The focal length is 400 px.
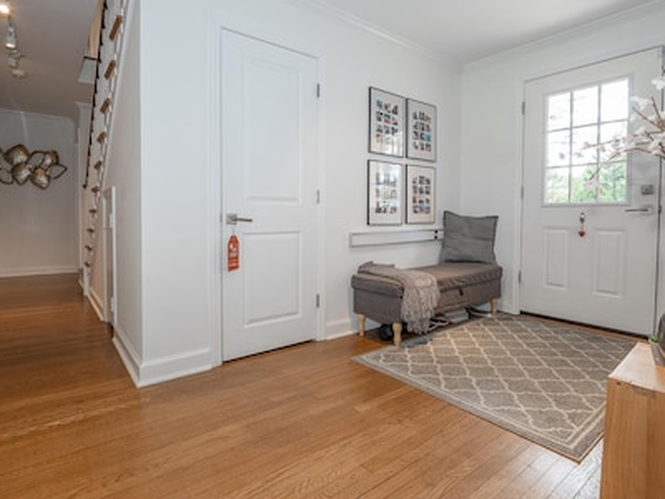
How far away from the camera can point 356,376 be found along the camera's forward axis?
2.31 metres

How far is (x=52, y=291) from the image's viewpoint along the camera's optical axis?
461cm

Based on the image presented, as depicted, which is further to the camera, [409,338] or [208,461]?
[409,338]

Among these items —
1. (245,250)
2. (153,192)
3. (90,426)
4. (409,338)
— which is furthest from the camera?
(409,338)

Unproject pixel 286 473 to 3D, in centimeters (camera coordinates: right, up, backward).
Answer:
(-17, -79, -145)

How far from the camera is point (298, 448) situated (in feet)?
5.27

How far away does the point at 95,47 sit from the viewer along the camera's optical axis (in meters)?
3.63

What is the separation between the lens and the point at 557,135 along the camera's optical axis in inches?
136

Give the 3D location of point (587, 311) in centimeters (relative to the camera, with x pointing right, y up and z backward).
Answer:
(205, -49, -337)

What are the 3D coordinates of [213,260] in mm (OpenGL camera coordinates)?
(-729, -59, -2384)

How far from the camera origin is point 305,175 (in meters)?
2.82

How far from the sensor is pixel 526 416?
188 cm

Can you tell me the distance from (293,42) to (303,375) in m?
2.18

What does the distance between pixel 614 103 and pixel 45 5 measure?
4.42 metres

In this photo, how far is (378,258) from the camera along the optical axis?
134 inches

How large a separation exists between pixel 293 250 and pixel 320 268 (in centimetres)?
28

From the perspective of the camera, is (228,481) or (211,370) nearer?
(228,481)

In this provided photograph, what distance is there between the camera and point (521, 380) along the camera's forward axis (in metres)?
2.27

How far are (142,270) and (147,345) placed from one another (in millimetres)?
407

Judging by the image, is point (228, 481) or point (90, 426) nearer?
point (228, 481)

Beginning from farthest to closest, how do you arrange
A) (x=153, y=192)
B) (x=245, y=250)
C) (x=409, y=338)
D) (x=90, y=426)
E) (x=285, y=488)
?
(x=409, y=338) > (x=245, y=250) > (x=153, y=192) > (x=90, y=426) > (x=285, y=488)

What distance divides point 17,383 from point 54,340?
0.81 metres

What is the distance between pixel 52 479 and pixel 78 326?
7.07 ft
